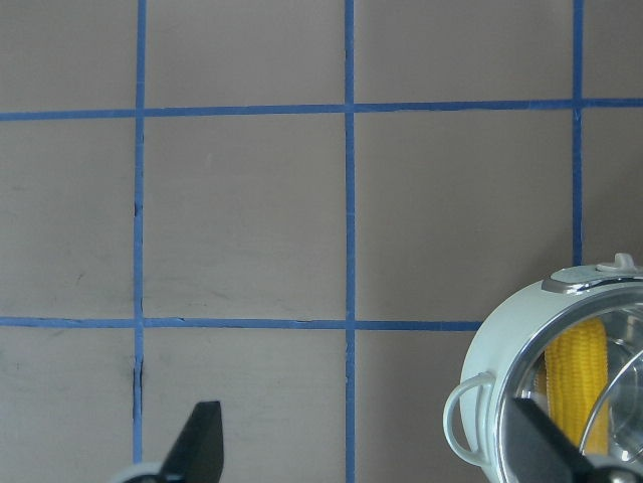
**The spot at (395, 179) and the spot at (512, 332): which is further from the camera? Use a full sentence.**
As for the spot at (395, 179) and the spot at (512, 332), the farther away is the spot at (395, 179).

**The spot at (372, 330) is how far from the camera? Use a full sentence.**
The camera depth at the spot at (372, 330) is 19.9 inches.

**Tell me how far into the scene the spot at (259, 445) sits, measured from the camera. Use a full sentence.**
In this image, the depth of the spot at (259, 445) is roughly 20.2 inches.

**distance from the spot at (395, 179) to the spot at (73, 105)? Use a full sentence.**
The spot at (395, 179) and the spot at (73, 105) are 15.0 inches apart.

